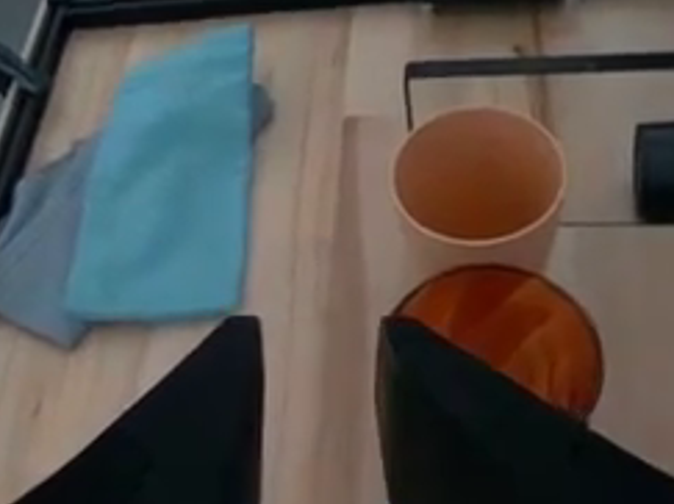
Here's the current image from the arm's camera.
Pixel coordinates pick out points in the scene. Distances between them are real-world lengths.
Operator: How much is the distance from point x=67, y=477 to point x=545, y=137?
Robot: 14.6 inches
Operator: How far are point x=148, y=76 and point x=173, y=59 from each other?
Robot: 1.0 inches
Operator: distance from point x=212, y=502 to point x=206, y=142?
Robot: 23.2 inches
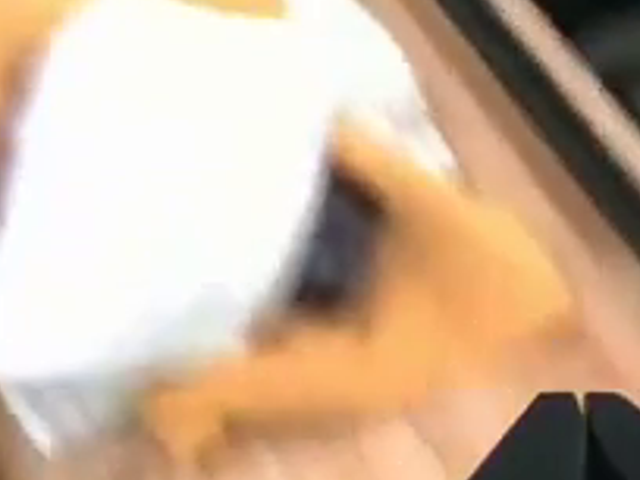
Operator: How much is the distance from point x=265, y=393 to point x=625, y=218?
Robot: 7.5 inches
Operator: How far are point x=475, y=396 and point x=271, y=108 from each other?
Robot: 6.3 inches
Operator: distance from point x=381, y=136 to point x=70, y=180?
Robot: 6.0 inches
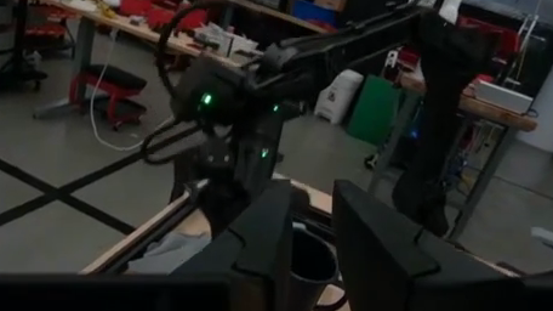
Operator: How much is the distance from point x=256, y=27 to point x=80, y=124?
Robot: 104.6 inches
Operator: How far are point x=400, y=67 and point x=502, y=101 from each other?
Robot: 23.8 inches
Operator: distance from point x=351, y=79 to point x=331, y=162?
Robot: 52.8 inches
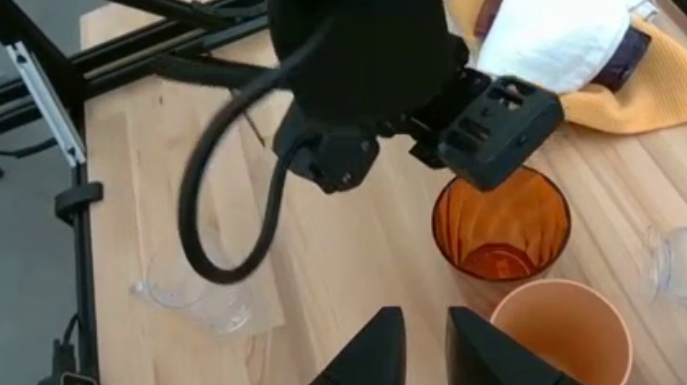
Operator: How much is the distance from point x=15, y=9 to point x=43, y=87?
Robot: 3.5 inches
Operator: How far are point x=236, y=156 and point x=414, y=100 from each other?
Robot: 17.7 inches
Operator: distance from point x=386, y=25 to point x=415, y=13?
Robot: 0.4 inches
